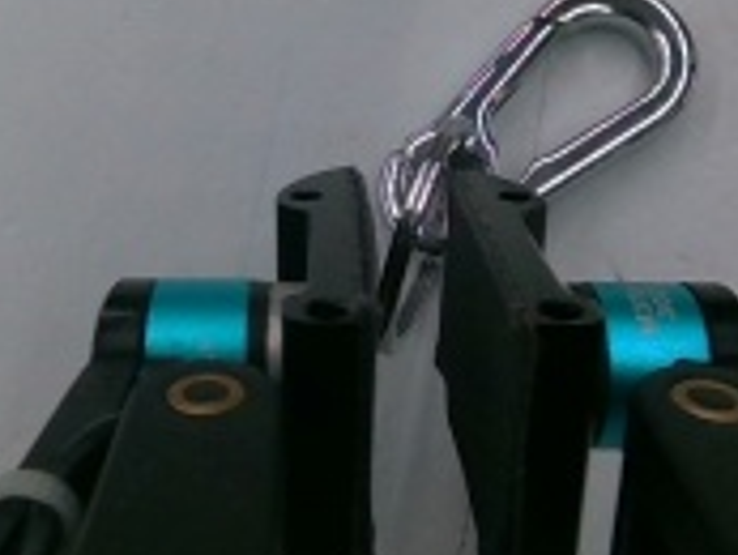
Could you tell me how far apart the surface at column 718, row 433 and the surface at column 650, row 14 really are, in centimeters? ~8.0 cm.
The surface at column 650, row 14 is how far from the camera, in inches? ~5.1 in.
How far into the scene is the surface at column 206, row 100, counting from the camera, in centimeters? ~13.3 cm.
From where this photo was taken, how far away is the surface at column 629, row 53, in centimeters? ~13.0 cm.
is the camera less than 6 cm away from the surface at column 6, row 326 No.
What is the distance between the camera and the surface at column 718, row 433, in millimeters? ~67 mm.
